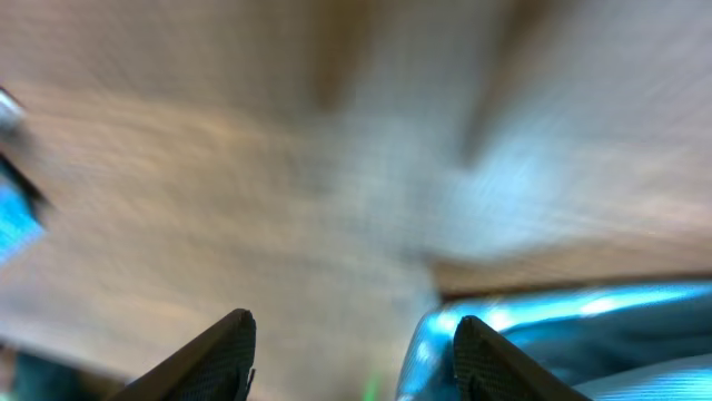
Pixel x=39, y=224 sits 21.3 centimeters from the camera.
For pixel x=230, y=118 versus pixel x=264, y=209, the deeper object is pixel x=264, y=209.
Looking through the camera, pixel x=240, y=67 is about 10.5 centimeters away.
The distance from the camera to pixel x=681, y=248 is 10.8 centimeters.
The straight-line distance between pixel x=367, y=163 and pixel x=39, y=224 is 21.6 centimeters.
